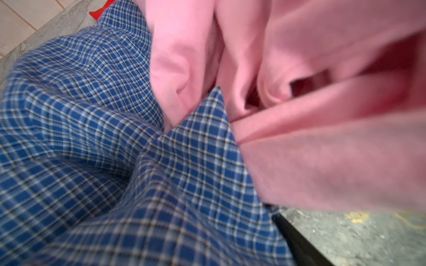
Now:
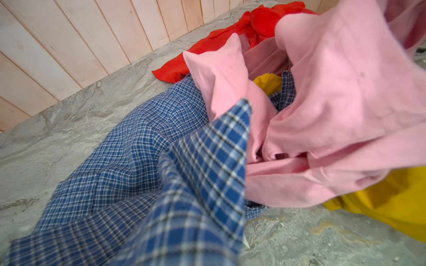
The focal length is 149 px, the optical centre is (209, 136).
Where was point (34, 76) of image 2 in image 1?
out of view
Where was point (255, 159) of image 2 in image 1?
[244, 110]
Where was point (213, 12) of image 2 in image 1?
out of view
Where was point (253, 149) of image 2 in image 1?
[236, 86]
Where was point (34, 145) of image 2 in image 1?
out of view
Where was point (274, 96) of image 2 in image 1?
out of view
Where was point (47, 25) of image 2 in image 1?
out of view
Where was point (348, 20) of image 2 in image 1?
out of view
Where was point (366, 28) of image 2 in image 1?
out of view
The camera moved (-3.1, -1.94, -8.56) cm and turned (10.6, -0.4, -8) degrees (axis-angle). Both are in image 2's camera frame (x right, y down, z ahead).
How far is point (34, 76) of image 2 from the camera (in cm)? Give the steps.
Same point in image 1: out of view, so can't triangulate
Depth: about 34.5 cm
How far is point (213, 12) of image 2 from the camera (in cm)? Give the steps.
Same point in image 1: out of view, so can't triangulate
Depth: about 51.3 cm
